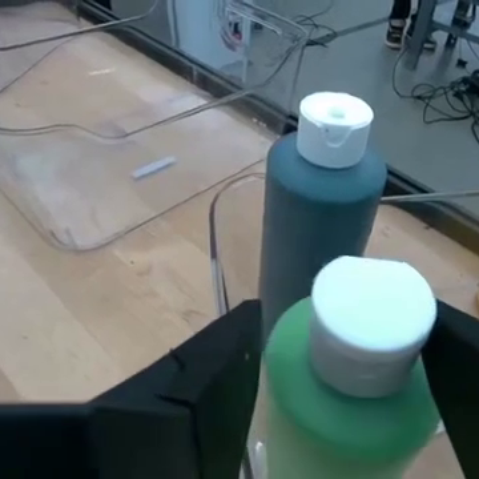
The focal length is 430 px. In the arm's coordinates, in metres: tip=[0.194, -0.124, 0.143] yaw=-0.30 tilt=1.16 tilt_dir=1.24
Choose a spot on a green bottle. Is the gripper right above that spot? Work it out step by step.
Green bottle: at (365, 379)
Going straight down, the gripper lands at: (339, 314)
Error right in the image ≈ 0.002 m
Error up in the image ≈ -0.021 m
Image right, in the arm's axes = (cos(yaw), sin(yaw)) = (cos(-0.30), sin(-0.30)) = (0.955, -0.296)
Image up, in the arm's axes = (-sin(yaw), cos(yaw)) = (0.296, 0.955)
Move = error right × image right + error up × image up = 0.002 × (0.955, -0.296) + (-0.021) × (0.296, 0.955) = (-0.004, -0.021) m
Target = tip + move = (0.194, -0.124) + (-0.004, -0.021) = (0.190, -0.145) m
Distance to move = √((-0.004)² + (-0.021)²) = 0.021 m
Lined up (within 0.02 m)? 0.021 ≥ 0.02, so no
